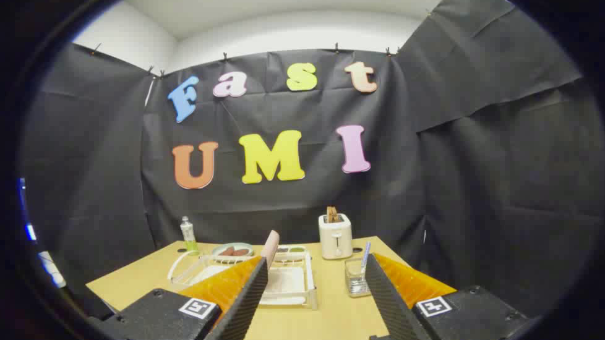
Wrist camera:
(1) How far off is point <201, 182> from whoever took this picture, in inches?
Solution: Approximately 41.3 in.
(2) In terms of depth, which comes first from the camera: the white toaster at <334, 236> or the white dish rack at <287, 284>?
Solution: The white dish rack.
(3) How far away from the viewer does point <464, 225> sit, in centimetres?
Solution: Approximately 67.0 cm.
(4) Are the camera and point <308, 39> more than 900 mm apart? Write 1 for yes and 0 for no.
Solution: 1
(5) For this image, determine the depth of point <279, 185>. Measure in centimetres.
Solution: Approximately 107.1 cm.
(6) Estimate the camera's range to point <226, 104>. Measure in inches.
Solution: Approximately 43.5 in.
